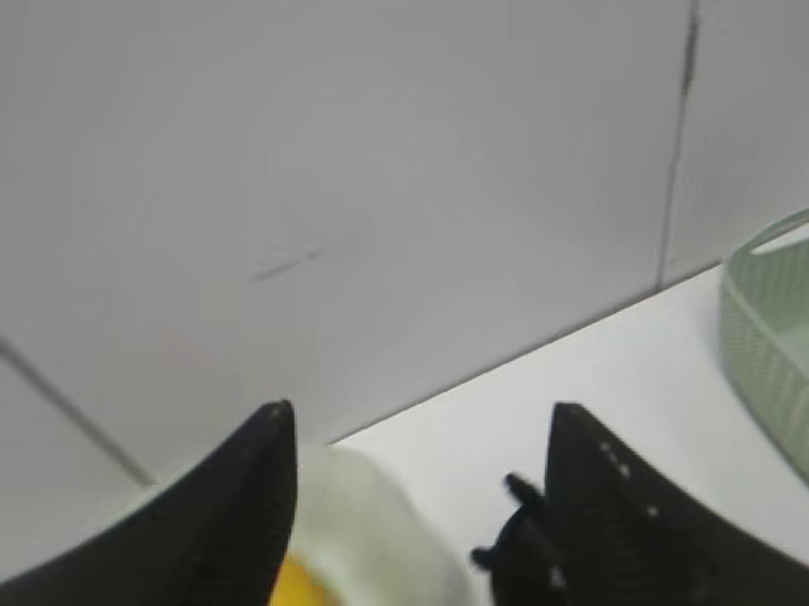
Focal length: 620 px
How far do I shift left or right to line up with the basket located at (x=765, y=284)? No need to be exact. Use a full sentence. To line the gripper up with the basket located at (x=765, y=284), it needs to move 23 cm right.
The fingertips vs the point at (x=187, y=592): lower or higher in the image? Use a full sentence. In the image, the fingertips appear higher than the point at (x=187, y=592).
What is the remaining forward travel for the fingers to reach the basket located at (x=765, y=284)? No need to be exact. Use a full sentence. The remaining forward travel before the fingers are even with the basket located at (x=765, y=284) is 29 cm.
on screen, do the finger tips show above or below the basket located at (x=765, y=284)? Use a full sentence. The finger tips appear below the basket located at (x=765, y=284) in the 2D image.
